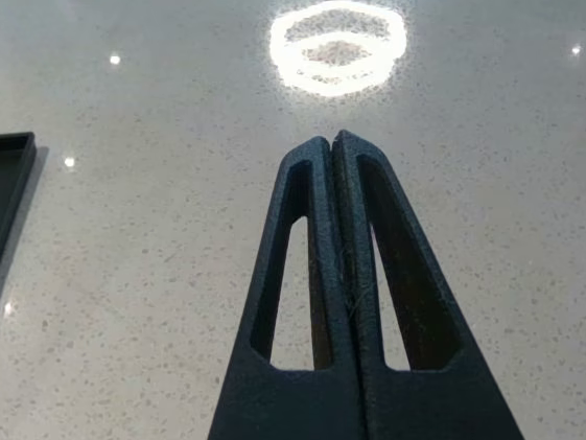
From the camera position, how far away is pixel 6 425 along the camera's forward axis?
0.365 m

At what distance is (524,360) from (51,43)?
20.71 inches

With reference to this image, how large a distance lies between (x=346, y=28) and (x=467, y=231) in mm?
279

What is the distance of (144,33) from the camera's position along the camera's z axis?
658 mm

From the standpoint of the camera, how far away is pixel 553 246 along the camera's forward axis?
43.9cm

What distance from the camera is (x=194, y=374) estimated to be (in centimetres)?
38.3

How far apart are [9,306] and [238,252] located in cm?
14.9

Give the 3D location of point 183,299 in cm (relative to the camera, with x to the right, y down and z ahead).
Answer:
(-7.0, 5.0, 42.1)

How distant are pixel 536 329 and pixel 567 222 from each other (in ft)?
0.311

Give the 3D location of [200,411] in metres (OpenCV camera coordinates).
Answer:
(-0.052, 0.103, 0.367)

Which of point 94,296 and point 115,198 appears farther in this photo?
point 115,198

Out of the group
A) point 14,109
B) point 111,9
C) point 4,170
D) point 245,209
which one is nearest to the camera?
point 245,209

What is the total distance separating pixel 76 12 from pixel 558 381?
58.7cm

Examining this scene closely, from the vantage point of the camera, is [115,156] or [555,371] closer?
[555,371]

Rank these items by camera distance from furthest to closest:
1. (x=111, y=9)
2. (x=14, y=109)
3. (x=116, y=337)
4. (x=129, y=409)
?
(x=111, y=9)
(x=14, y=109)
(x=116, y=337)
(x=129, y=409)

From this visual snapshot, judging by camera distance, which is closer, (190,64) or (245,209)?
(245,209)

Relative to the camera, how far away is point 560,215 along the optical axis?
0.456 m

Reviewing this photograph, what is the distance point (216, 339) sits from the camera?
1.314 feet

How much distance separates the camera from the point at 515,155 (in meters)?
0.501

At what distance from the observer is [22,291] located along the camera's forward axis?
16.98 inches

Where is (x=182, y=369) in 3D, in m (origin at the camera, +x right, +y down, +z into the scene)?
(-0.065, 0.085, 0.385)

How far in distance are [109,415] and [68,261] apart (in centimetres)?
12.3

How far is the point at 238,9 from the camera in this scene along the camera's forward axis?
68.2 cm
